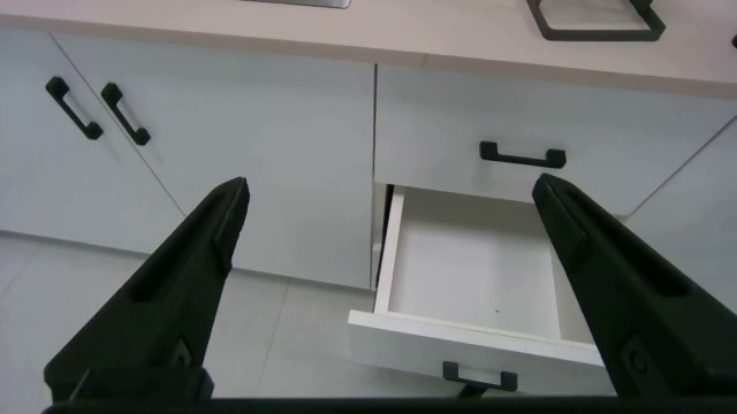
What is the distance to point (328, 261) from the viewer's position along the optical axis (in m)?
0.76

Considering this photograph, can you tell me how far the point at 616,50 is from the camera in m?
0.35

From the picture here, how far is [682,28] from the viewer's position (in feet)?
1.24

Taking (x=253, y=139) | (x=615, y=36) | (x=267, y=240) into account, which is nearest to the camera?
(x=615, y=36)

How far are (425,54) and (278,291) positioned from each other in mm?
746

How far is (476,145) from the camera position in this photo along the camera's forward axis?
45.1 centimetres

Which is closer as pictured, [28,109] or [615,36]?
[615,36]

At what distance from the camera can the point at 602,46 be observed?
0.35 m

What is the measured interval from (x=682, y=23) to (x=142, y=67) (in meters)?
0.60

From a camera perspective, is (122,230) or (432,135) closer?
(432,135)

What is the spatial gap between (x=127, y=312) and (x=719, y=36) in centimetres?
53.9

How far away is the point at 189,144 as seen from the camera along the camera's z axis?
0.54 meters

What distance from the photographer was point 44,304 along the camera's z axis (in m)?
0.93

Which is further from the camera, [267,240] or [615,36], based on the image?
[267,240]

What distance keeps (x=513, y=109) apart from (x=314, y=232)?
0.40 m

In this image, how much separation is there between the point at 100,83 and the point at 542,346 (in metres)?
0.64

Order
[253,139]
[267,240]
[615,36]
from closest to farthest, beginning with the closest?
[615,36] < [253,139] < [267,240]

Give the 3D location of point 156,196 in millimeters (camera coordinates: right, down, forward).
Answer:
(-380, -28, 670)

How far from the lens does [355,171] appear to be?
52.5 cm

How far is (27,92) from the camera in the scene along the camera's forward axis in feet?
1.68

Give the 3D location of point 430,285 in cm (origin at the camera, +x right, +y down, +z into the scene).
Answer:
(10.7, 12.4, 62.3)

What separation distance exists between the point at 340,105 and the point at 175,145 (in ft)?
0.90

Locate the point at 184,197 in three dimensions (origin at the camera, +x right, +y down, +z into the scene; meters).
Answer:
(-0.319, -0.025, 0.655)
